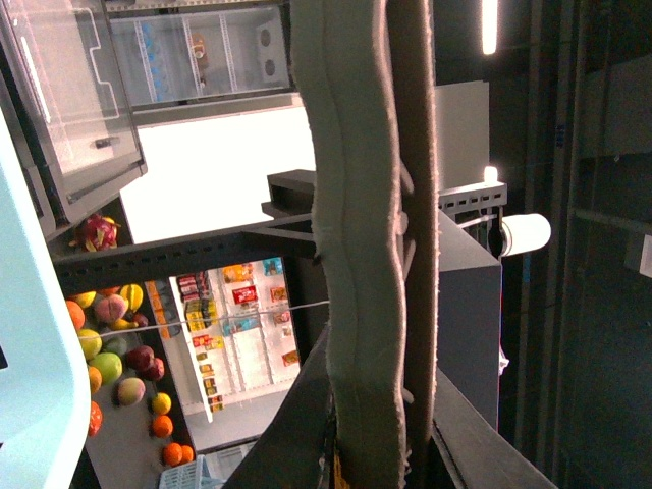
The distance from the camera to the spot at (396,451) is 0.066 metres.
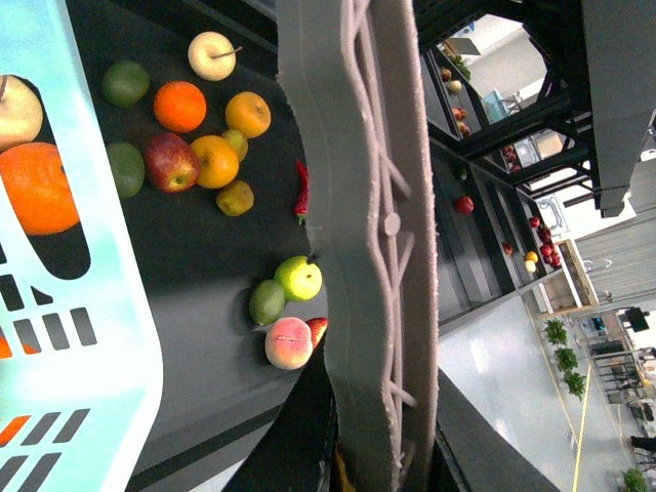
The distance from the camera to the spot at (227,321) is 0.611 metres.
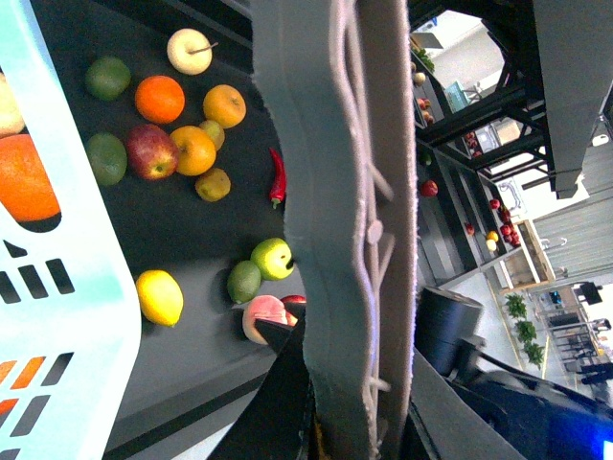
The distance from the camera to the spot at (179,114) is 0.693 metres.
